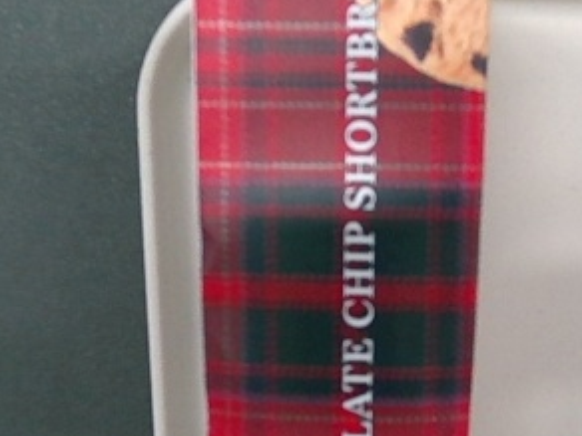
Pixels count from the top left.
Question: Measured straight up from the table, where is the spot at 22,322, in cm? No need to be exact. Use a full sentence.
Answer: The spot at 22,322 is 0cm above the table.

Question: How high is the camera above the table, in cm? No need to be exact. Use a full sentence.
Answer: The lens's height over the table is 20cm.

